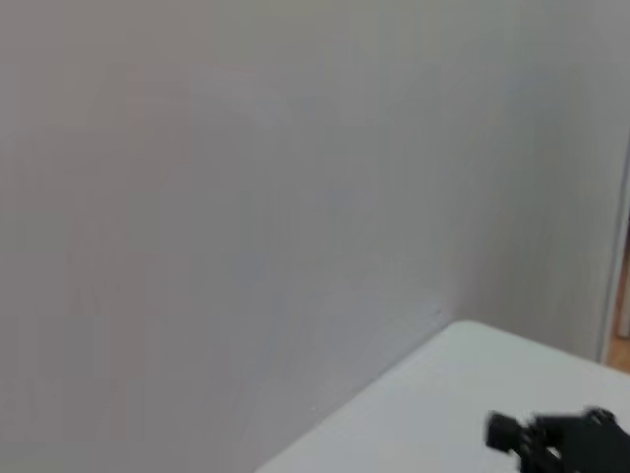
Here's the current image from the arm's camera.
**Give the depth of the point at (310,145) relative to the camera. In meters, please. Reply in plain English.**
The range from the camera to the point at (310,145) is 0.555 m.

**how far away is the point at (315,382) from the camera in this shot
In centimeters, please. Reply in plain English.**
In camera coordinates, the point at (315,382) has a depth of 63.9 cm.

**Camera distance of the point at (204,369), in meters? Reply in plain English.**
The camera sees the point at (204,369) at a depth of 0.508 m.

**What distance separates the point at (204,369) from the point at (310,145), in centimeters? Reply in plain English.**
A straight line from the point at (204,369) to the point at (310,145) would be 22.1 cm long.

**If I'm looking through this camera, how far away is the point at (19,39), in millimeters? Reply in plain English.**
In camera coordinates, the point at (19,39) has a depth of 353 mm.

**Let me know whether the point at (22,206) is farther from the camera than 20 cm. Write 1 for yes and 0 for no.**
1

